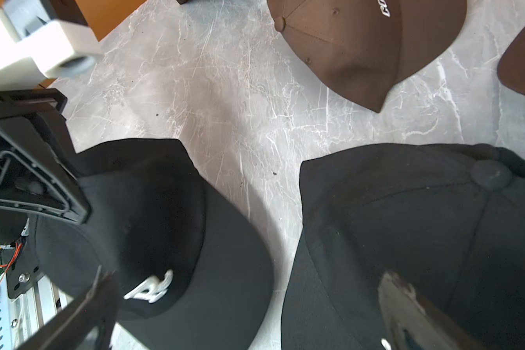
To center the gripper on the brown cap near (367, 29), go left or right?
Right

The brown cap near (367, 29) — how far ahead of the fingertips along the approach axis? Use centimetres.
24.0 centimetres

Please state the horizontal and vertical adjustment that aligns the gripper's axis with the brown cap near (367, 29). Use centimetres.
Right 12.6 centimetres and up 5.7 centimetres

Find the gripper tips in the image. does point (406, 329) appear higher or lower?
Lower

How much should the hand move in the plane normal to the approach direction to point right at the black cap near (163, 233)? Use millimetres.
Left 81 millimetres and down 99 millimetres

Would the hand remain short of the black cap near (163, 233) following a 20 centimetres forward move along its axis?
No

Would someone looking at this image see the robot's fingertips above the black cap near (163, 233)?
No

